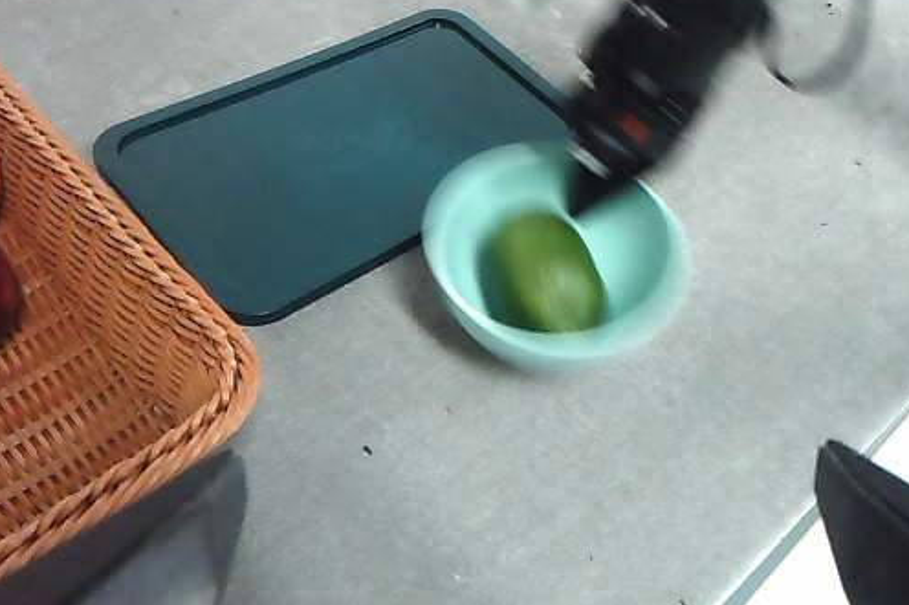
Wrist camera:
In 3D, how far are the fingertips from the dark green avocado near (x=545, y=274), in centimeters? Close to 28.3 centimeters.
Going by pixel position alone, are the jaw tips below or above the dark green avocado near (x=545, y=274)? In the image, the jaw tips are below the dark green avocado near (x=545, y=274).
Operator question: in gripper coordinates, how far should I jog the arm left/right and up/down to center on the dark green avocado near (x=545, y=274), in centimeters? Go 0.4 centimeters to the right and 7.3 centimeters down.
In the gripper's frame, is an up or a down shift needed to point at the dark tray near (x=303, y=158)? In the gripper's frame, the vertical direction toward the dark tray near (x=303, y=158) is down.
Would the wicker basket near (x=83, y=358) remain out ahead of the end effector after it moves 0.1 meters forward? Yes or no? Yes
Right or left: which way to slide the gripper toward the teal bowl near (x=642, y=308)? Easy: right.
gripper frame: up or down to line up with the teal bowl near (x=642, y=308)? In gripper coordinates, the vertical direction toward the teal bowl near (x=642, y=308) is down.
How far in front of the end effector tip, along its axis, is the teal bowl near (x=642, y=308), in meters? Approx. 0.270 meters.
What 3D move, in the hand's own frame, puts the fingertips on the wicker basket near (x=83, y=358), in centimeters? The TCP reaches the wicker basket near (x=83, y=358) after a tool-frame translation of 20.5 centimeters to the left, 9.9 centimeters down and 23.5 centimeters forward.
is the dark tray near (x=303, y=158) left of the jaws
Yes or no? Yes
